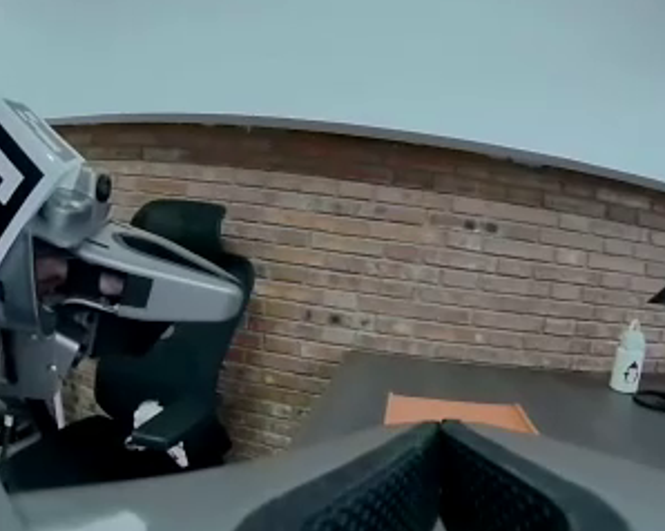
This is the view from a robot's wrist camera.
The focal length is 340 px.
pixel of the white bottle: (628,353)
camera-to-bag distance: bag not visible
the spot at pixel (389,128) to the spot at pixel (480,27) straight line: 45 cm
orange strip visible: yes
